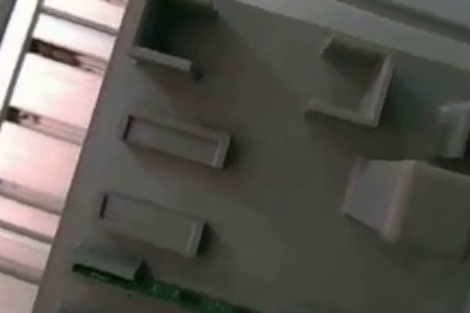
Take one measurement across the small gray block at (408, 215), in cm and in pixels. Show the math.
Real size ≈ 2.9 cm
Endpoints: (399, 249), (423, 164)
Size in pixels = √((423 − 399)² + (249 − 164)²) = 88 px
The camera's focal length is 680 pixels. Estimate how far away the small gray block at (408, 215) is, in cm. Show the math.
Depth = focal length × real size / size in pixels = 680 × 2.9 / 88 = 22.4 cm
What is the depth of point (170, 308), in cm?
35.8
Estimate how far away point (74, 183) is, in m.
0.361
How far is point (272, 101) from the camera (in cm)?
36.0
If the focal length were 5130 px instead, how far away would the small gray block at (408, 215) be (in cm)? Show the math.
Depth = focal length × real size / size in pixels = 5130 × 2.9 / 88 = 169.1 cm
